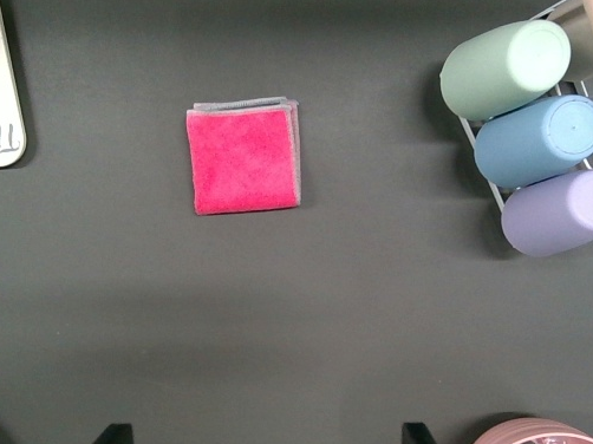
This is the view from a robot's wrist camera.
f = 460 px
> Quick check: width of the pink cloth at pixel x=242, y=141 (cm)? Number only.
11.9
